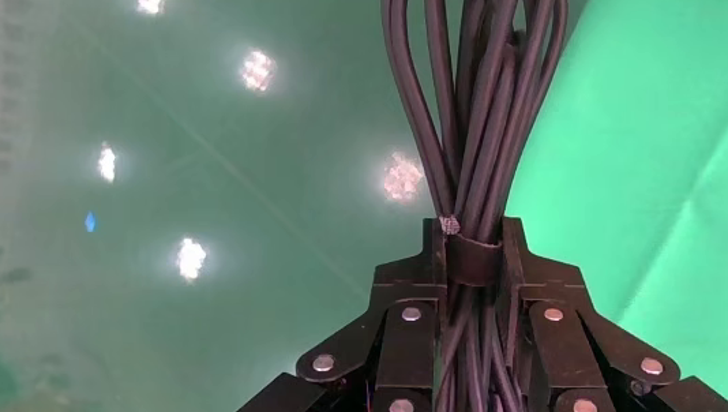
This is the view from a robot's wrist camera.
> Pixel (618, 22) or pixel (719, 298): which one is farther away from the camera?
pixel (618, 22)
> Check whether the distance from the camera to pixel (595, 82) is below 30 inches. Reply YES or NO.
YES
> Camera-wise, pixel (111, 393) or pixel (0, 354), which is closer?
pixel (111, 393)
